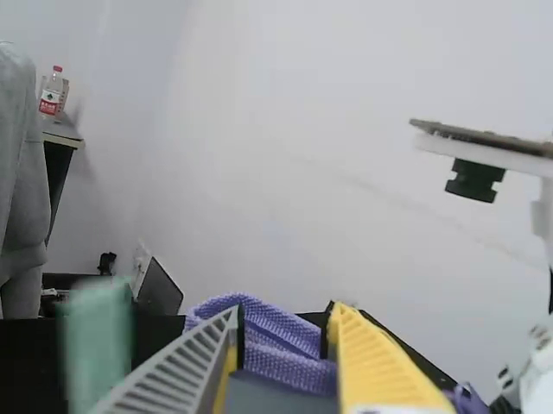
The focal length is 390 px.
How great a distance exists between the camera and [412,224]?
70.5cm

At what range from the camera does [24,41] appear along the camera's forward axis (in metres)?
1.44

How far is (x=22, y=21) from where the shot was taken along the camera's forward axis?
55.52 inches

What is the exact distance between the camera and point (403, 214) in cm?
71.8

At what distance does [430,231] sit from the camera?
681mm

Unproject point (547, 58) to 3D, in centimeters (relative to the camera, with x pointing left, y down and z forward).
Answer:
(-40.5, -21.0, 56.5)

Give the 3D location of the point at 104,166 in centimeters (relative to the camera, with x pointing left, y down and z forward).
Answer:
(62.5, -13.9, 150.6)

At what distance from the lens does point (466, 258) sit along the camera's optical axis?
0.64 m

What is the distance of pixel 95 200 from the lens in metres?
1.55

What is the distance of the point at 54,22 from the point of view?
4.726 ft

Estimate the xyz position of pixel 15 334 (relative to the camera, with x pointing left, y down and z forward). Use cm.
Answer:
(23.0, 12.0, 35.7)

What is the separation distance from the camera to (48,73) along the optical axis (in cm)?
149.5
